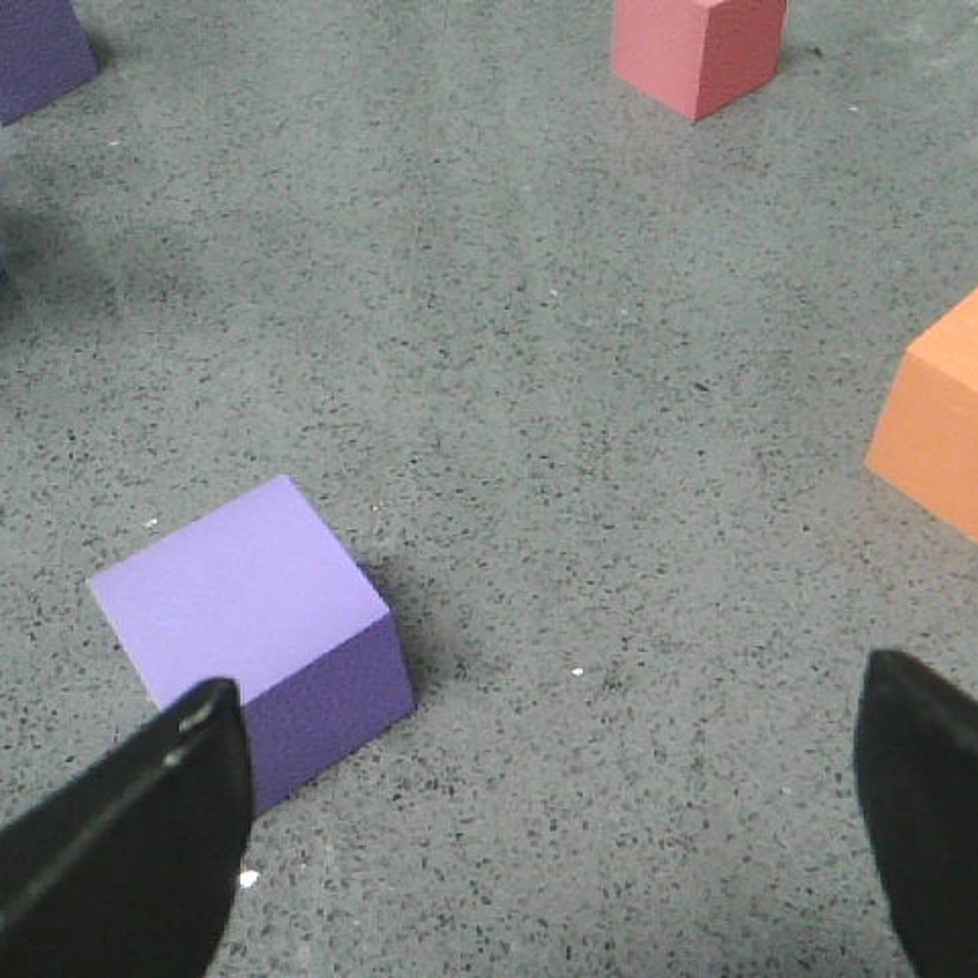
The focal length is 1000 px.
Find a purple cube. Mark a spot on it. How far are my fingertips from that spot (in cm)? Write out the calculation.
Where the fingertips would meet: pixel (569, 740), depth ≈ 11.7 cm
Purple cube: pixel (249, 595), depth ≈ 27.2 cm
Ahead = object depth - fingertip depth = 27.2 - 11.7 = 15.5 cm
Right of the fingertips ≈ -8.3 cm
Down from the fingertips ≈ 0.3 cm
Distance = √(ahead² + right² + down²) = √(15.5² + (-8.3)² + 0.3²) = 17.6 cm
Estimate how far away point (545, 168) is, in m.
0.487
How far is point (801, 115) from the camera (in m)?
0.514
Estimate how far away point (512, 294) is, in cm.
43.3
